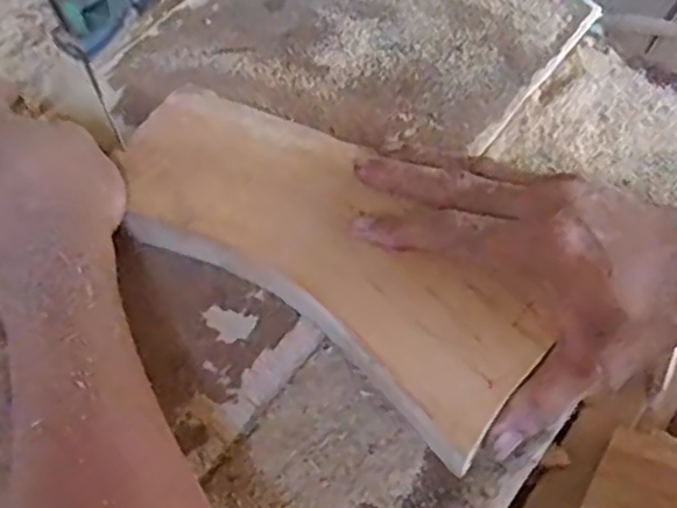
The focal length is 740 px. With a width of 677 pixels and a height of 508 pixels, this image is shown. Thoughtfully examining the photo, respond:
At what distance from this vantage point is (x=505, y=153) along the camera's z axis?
451 mm

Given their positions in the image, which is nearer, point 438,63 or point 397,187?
point 397,187

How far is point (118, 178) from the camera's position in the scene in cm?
39.4

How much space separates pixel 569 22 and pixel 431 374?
0.971ft

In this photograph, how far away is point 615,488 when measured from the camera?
1.005 metres

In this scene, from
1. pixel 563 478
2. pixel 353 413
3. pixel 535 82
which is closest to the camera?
pixel 353 413

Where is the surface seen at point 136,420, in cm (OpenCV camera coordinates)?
(-7.5, 6.2, 27.5)

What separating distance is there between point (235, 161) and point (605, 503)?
2.690 ft

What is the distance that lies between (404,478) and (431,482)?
0.013m

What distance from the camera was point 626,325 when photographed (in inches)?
12.94

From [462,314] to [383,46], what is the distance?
8.87 inches

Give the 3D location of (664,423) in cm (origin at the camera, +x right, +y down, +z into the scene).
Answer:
(47.3, 24.6, 106.9)

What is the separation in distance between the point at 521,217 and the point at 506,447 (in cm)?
10.5

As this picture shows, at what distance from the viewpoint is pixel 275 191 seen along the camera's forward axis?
15.64 inches

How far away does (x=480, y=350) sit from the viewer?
336 mm

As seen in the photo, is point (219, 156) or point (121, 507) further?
point (219, 156)

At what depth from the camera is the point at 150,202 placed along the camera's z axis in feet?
1.313

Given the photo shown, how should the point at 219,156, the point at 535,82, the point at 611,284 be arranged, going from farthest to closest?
1. the point at 535,82
2. the point at 219,156
3. the point at 611,284

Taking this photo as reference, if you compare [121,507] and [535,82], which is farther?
[535,82]

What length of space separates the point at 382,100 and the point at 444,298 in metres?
0.168

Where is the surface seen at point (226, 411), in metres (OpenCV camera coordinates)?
(-0.053, 0.076, 0.354)

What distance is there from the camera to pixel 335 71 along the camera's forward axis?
0.482 m

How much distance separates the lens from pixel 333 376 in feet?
1.216
